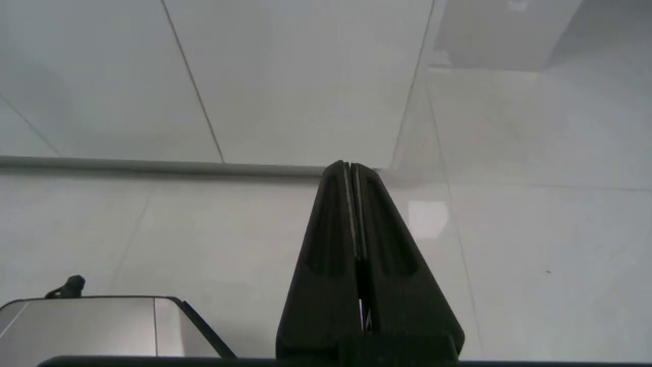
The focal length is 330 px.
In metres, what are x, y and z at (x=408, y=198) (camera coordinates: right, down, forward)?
(0.214, 0.035, 0.871)

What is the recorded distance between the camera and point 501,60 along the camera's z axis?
120.3cm

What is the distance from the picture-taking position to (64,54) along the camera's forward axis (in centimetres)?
56.6

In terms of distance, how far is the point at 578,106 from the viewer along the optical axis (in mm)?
1089

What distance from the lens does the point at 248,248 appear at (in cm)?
77.5

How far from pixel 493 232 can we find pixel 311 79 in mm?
577

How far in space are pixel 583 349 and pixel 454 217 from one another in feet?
1.172

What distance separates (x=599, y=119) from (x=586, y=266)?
0.551 meters

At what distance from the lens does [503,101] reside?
43.10 inches

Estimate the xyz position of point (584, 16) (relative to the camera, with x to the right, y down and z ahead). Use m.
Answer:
(1.097, -0.714, 1.413)

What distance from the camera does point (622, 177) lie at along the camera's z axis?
92.9cm

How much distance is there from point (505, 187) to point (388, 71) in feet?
1.736

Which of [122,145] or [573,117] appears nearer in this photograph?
[122,145]

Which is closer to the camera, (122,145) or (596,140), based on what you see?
(122,145)

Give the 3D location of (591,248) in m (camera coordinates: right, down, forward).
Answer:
(0.641, 0.153, 0.805)

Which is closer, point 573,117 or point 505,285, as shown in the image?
point 505,285

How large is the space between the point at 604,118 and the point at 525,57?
328 mm

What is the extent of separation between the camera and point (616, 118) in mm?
1061

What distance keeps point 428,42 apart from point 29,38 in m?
0.648

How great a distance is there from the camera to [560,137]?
1011 mm

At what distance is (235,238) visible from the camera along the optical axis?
788 millimetres
